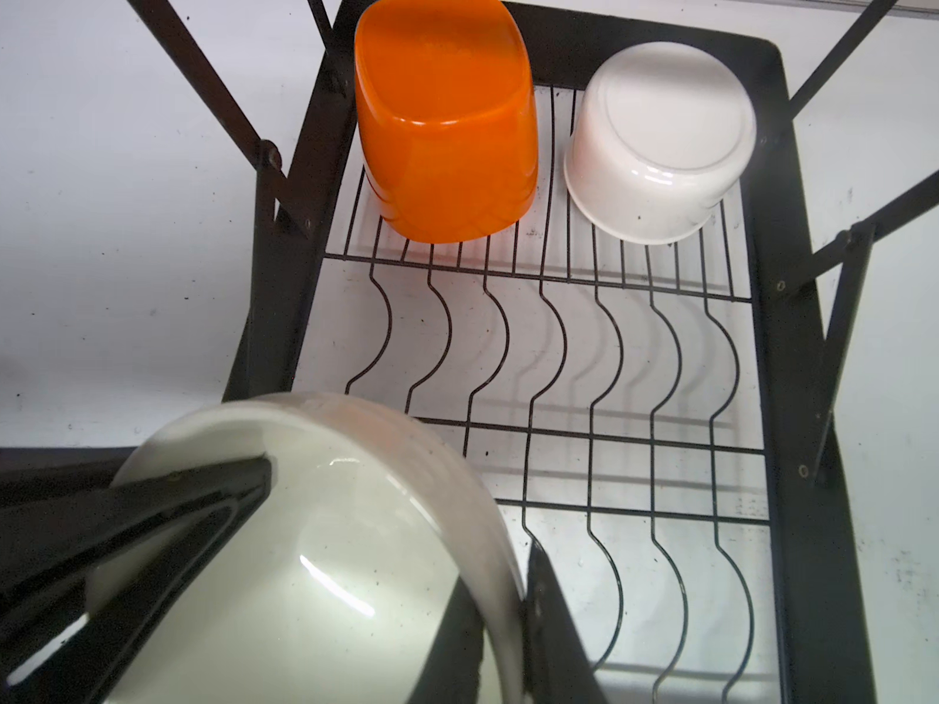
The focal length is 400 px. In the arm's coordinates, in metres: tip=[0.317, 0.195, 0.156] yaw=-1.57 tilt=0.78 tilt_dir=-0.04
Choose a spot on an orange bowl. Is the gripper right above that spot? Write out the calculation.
Orange bowl: at (443, 71)
Where the gripper would land: (501, 572)
Offset right in the image ≈ -0.026 m
Offset up in the image ≈ 0.195 m
Image right, in the arm's axes = (cos(yaw), sin(yaw)) = (cos(-1.57), sin(-1.57)) = (0.001, -1.000)
Image up, in the arm's axes = (-sin(yaw), cos(yaw)) = (1.000, 0.001)
Move = offset right · image right + offset up · image up = -0.026 · (0.001, -1.000) + 0.195 · (1.000, 0.001) = (0.195, 0.026) m
Target = tip + move = (0.317, 0.195) + (0.195, 0.026) = (0.512, 0.221) m
Length of the move = √(0.195² + 0.026²) = 0.197 m
Lined up (within 0.02 m)? 0.197 ≥ 0.02, so no
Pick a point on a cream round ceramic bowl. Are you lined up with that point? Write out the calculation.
Cream round ceramic bowl: at (662, 140)
Where the gripper would land: (501, 572)
Offset right in the image ≈ 0.091 m
Offset up in the image ≈ 0.186 m
Image right, in the arm's axes = (cos(yaw), sin(yaw)) = (cos(-1.57), sin(-1.57)) = (0.001, -1.000)
Image up, in the arm's axes = (-sin(yaw), cos(yaw)) = (1.000, 0.001)
Move = offset right · image right + offset up · image up = 0.091 · (0.001, -1.000) + 0.186 · (1.000, 0.001) = (0.186, -0.091) m
Target = tip + move = (0.317, 0.195) + (0.186, -0.091) = (0.503, 0.104) m
Length of the move = √(0.186² + (-0.091)²) = 0.207 m
Lined up (within 0.02 m)? 0.207 ≥ 0.02, so no
